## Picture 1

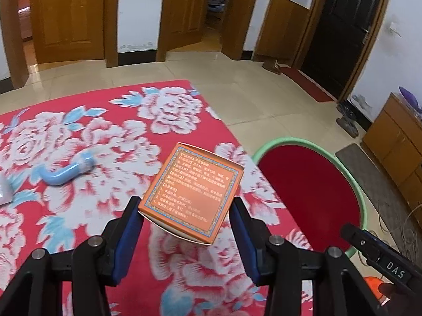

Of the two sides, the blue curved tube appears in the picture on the left.
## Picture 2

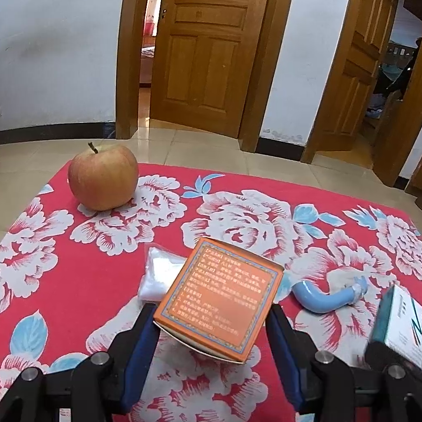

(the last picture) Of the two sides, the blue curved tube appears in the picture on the right.
